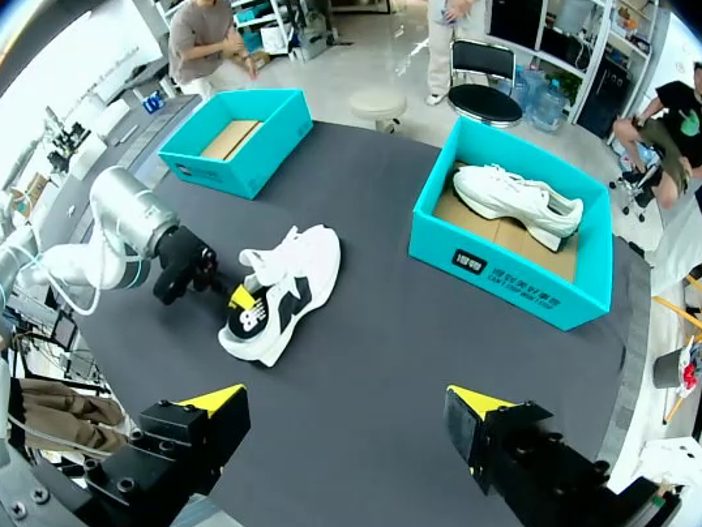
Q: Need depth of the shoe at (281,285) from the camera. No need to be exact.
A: 435 mm
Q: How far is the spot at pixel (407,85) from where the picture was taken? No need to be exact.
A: 2069 mm
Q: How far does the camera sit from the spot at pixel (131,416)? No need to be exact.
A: 449 mm
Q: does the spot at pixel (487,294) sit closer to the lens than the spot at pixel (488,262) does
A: nope
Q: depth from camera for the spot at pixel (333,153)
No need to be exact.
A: 675 mm
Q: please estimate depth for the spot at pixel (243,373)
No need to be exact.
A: 470 mm
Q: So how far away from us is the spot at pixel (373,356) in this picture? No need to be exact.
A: 454 mm
